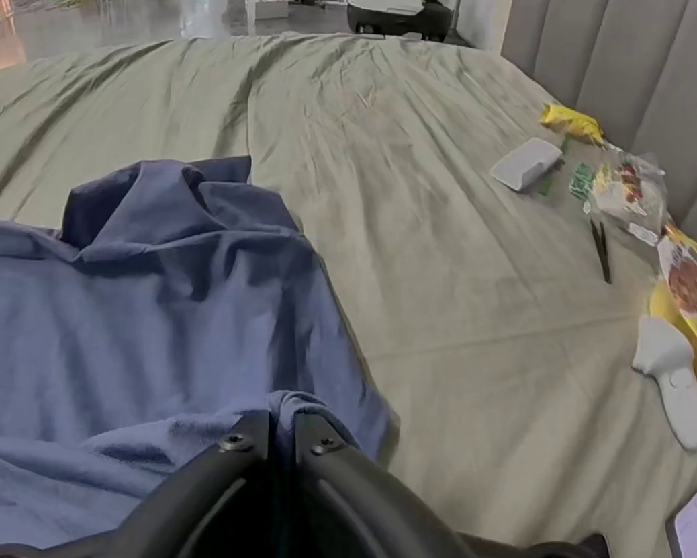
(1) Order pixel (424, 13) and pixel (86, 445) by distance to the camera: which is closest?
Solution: Pixel (86, 445).
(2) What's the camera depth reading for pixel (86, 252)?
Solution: 24.8 cm.
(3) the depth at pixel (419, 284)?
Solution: 30.9 cm.
